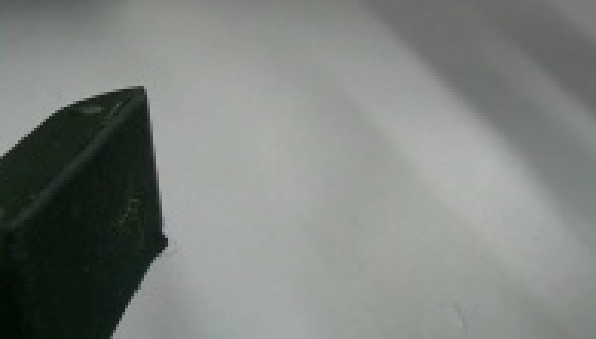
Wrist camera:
depth at the surface at [282, 282]	13.5 centimeters
closest to lens, the surface at [157, 16] or the surface at [456, 230]	the surface at [456, 230]
distance between the surface at [456, 230] and the surface at [157, 16]	9.7 centimeters
the surface at [466, 44] ↔ the surface at [282, 282] distance	6.7 centimeters
point-to-point distance the surface at [359, 80]–the surface at [490, 13]	3.5 centimeters
camera proximity the surface at [32, 206] vs the surface at [359, 80]	the surface at [32, 206]
measured depth of the surface at [490, 13]	15.0 centimeters
